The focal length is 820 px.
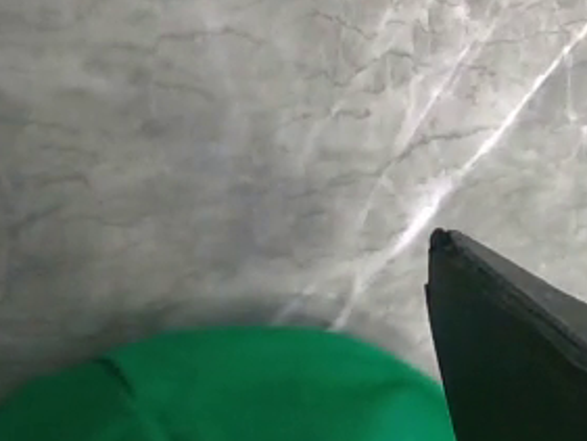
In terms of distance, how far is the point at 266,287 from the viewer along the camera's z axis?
0.20m

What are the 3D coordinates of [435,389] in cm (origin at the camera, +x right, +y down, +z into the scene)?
(3.6, 4.4, 22.1)

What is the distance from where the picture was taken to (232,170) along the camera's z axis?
0.600 feet

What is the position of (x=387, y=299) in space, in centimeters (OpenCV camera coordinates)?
(2.4, 2.0, 21.7)

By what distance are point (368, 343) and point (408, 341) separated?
0.049 feet

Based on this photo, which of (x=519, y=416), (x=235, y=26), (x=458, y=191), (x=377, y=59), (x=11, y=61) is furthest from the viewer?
(x=458, y=191)

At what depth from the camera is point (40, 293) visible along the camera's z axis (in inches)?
6.44

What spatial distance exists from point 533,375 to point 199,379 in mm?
91

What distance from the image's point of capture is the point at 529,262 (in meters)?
0.25

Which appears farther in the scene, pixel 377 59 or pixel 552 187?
pixel 552 187

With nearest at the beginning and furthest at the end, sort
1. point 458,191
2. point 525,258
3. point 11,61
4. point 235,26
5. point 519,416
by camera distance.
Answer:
point 519,416 < point 11,61 < point 235,26 < point 458,191 < point 525,258

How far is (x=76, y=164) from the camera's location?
0.530 ft

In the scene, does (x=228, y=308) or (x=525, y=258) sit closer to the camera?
(x=228, y=308)

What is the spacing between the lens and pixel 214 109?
0.18 meters

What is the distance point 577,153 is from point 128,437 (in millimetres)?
158

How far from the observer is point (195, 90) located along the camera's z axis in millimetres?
173

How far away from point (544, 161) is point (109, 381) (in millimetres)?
142

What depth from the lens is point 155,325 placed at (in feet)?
0.59

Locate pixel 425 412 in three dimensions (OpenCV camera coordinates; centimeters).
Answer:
(3.3, 4.8, 21.5)

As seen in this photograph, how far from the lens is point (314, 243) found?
200mm

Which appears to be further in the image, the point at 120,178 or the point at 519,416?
the point at 120,178

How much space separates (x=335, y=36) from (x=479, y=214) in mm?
70

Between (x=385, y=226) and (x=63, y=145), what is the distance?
0.09 m
